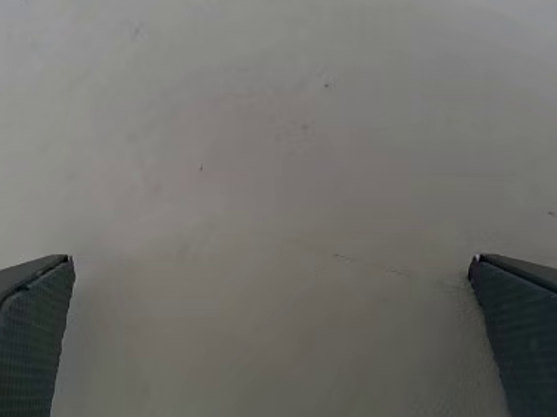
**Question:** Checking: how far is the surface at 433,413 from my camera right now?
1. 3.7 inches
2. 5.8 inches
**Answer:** 1.

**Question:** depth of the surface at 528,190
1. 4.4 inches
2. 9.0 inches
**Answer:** 1.

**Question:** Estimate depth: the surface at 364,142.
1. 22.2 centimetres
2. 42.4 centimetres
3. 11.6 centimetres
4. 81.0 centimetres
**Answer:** 3.

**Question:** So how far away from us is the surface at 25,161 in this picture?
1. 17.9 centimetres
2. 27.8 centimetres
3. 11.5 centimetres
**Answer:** 3.

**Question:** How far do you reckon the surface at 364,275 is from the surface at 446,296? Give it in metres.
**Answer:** 0.014 metres

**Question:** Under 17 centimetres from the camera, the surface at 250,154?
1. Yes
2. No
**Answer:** 1.

